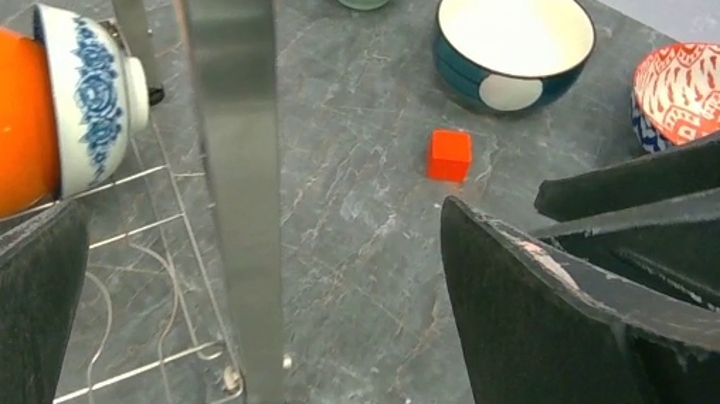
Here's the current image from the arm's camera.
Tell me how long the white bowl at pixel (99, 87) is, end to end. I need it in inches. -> 3.6 inches
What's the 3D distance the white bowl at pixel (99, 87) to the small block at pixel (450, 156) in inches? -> 9.2 inches
